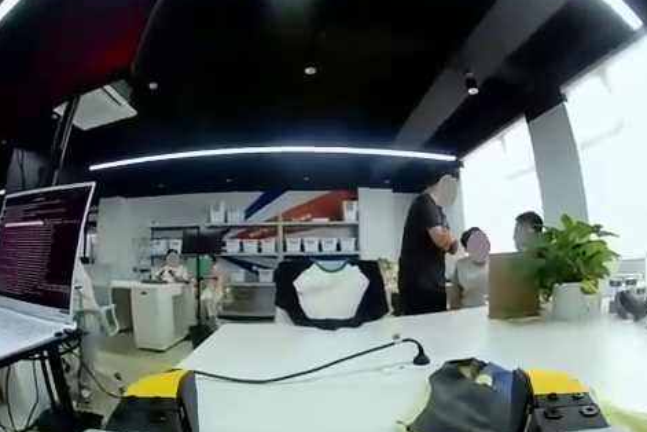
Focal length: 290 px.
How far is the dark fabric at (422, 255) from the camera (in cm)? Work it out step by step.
Physical size ≈ 61.2 cm
Opposite edges: (420, 291), (426, 195)
Apparent size = √((426 − 420)² + (291 − 195)²) = 96 px
Depth = focal length × physical size ÷ apparent size = 290 × 61.2 ÷ 96 = 184.9 cm
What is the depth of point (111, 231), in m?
4.386
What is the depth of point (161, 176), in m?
4.471
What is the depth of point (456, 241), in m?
1.714
